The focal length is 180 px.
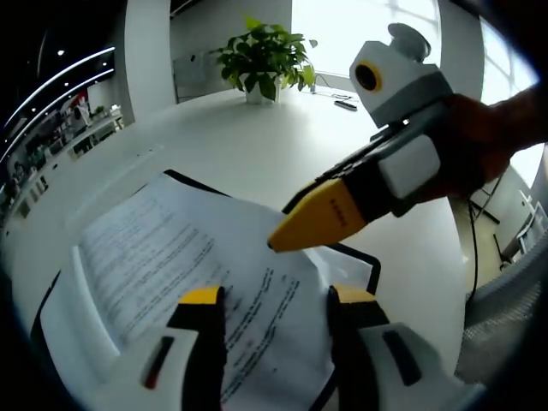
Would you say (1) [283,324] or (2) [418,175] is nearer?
(2) [418,175]

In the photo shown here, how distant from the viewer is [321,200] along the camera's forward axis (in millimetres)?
82

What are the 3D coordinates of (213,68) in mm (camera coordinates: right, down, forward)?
(-956, -2094, 2059)

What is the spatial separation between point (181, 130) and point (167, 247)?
393mm

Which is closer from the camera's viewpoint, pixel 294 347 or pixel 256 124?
pixel 294 347

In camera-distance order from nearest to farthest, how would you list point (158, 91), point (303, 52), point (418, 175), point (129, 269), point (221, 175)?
point (418, 175), point (129, 269), point (221, 175), point (303, 52), point (158, 91)

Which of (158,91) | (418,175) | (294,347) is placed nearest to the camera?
(418,175)

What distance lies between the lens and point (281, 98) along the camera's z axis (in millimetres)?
697

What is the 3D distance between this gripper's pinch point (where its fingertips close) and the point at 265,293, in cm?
1.1

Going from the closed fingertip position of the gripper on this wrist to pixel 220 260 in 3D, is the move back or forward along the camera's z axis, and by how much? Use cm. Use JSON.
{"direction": "forward", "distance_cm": 2.2}

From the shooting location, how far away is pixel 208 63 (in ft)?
6.58

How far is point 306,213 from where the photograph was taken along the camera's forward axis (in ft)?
0.28

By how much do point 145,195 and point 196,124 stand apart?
1.053ft

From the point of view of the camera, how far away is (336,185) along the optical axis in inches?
3.07

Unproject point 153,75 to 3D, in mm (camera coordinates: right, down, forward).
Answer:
(-1695, -1799, 1565)

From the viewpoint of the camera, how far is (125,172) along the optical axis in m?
0.26

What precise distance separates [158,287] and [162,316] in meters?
0.03

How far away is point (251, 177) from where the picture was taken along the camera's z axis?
0.773 ft

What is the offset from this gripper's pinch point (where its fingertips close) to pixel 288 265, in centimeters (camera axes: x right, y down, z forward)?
(0.6, -1.3, 1.8)

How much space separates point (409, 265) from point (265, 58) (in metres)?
0.64

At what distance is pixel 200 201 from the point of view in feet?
0.63

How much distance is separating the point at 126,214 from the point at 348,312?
9.86 inches

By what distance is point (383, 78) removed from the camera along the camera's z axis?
85 mm

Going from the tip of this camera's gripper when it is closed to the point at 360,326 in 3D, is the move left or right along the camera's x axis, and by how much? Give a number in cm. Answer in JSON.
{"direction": "right", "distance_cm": 3.5}

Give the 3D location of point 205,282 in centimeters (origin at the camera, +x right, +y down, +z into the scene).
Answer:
(-5.3, 5.9, 12.1)

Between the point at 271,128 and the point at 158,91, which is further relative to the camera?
the point at 158,91

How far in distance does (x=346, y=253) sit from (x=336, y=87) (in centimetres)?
217.4
